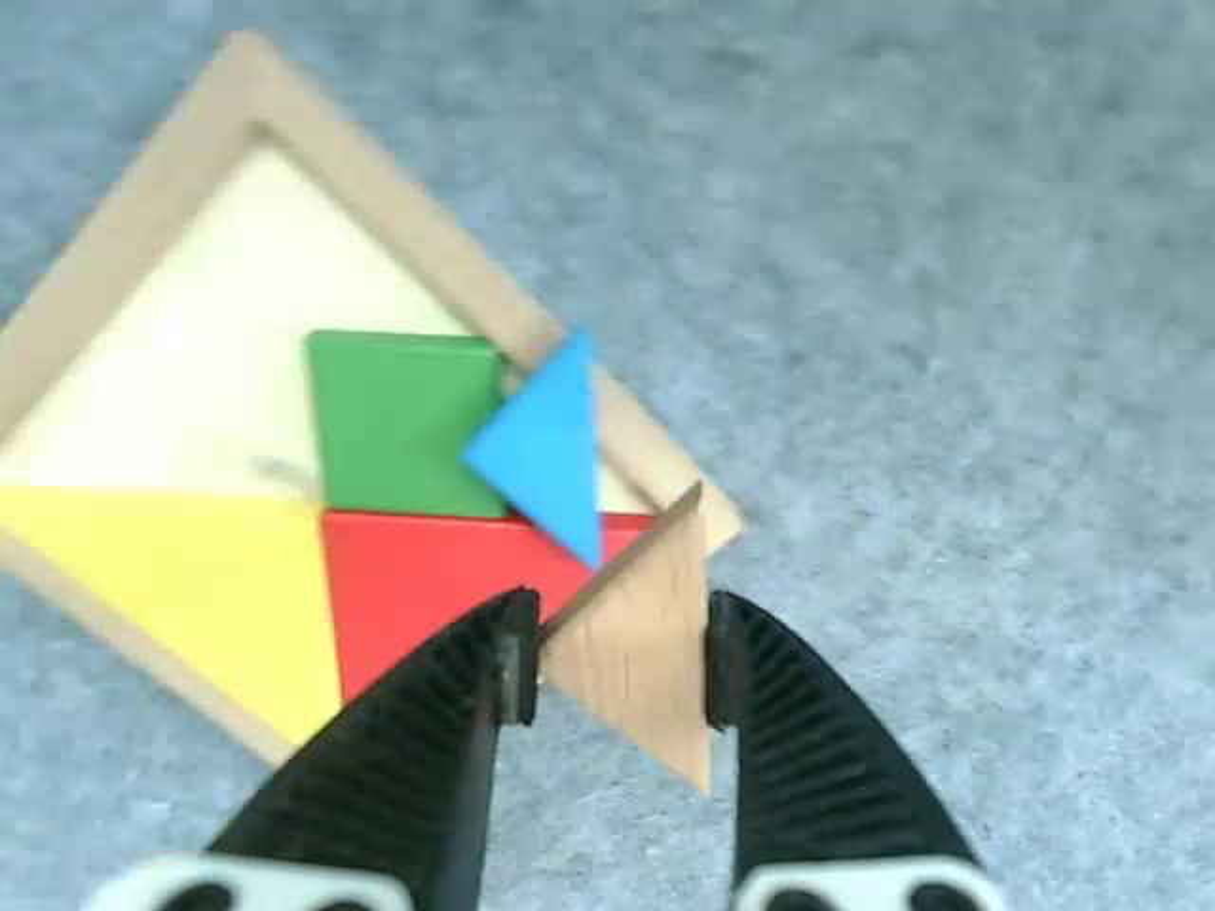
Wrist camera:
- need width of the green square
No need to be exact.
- 3 centimeters
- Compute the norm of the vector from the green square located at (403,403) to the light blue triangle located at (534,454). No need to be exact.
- 3 centimeters
